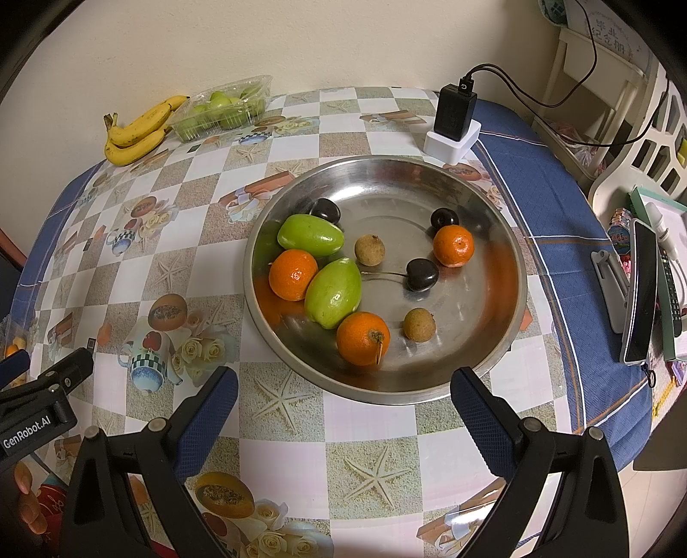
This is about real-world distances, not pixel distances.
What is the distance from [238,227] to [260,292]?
10.7 cm

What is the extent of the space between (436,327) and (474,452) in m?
0.105

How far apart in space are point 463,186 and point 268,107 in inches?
15.22

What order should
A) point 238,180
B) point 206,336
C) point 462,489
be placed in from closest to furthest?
1. point 462,489
2. point 206,336
3. point 238,180

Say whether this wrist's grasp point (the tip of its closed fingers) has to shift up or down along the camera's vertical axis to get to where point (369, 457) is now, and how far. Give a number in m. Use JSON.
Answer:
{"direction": "down", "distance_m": 0.080}

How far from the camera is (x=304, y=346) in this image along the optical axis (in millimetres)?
190

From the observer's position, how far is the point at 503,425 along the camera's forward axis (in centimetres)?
6.4

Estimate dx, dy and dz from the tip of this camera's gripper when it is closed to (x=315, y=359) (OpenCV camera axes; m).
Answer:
(-0.020, 0.009, 0.053)

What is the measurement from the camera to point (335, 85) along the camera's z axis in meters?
0.399

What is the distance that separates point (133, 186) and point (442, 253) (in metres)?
0.485

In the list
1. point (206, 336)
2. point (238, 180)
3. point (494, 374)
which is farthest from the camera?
point (238, 180)

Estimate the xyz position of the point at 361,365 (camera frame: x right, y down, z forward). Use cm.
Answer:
(1.4, 4.9, 18.0)

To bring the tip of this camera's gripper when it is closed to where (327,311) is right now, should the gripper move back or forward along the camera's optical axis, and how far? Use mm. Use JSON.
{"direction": "forward", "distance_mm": 53}

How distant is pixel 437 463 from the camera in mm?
155

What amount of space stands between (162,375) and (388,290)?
0.720ft

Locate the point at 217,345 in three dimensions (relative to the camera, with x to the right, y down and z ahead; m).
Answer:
(-0.107, 0.043, 0.203)

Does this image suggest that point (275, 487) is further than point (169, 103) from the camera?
No

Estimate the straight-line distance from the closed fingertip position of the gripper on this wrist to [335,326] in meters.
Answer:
0.062

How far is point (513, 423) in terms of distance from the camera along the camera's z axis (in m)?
0.064

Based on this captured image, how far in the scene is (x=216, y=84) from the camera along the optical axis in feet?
1.192

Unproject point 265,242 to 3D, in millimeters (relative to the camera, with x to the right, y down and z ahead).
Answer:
(-66, -45, 216)

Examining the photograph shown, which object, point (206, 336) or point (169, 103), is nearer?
point (206, 336)

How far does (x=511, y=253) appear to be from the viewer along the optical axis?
195 millimetres

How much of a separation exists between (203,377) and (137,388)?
8.4 cm

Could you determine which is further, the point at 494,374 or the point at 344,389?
the point at 494,374

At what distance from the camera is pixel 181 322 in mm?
214

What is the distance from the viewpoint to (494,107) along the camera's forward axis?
0.388 meters
